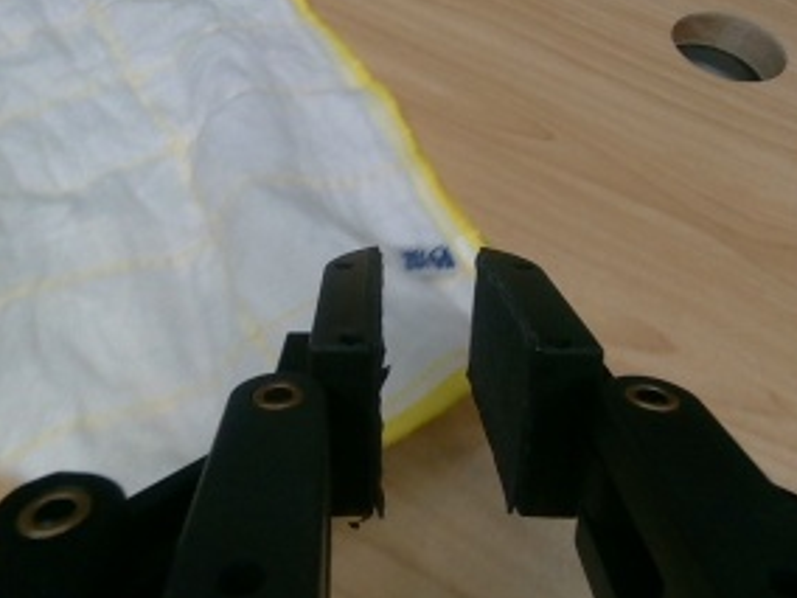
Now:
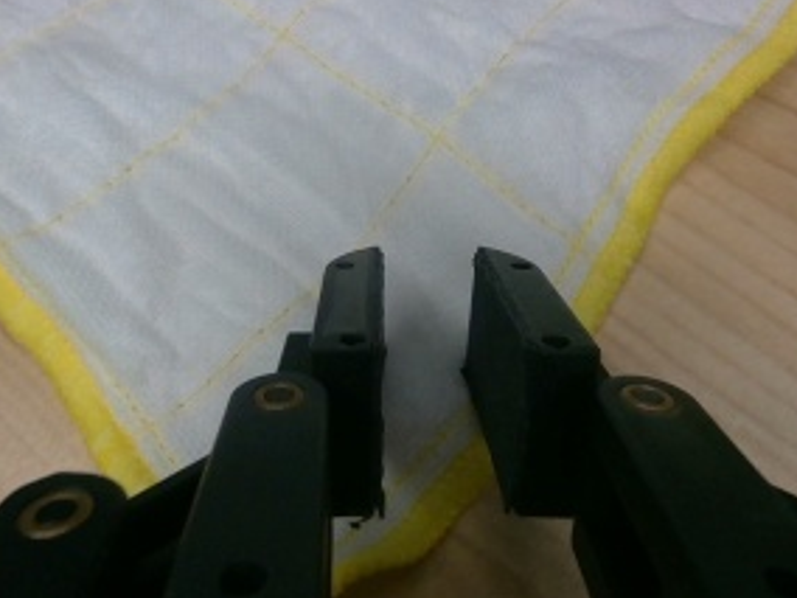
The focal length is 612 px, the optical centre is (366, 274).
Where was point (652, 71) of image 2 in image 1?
hidden
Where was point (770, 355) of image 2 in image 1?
out of view
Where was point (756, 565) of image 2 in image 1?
on the gripper
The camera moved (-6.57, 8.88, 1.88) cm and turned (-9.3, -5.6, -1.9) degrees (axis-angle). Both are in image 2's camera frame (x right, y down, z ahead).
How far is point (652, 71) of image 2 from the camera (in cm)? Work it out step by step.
In image 1: hidden, so can't triangulate
Depth ~ 14.0 cm
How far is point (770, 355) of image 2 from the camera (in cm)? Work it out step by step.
In image 1: out of view, so can't triangulate
Depth ~ 11.3 cm
